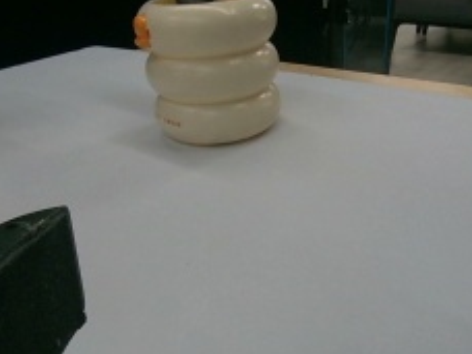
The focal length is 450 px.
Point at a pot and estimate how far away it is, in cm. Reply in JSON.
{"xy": [212, 67], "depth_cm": 31.2}
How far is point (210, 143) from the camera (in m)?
0.343
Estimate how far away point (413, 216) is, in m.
0.251
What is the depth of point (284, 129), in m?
0.371
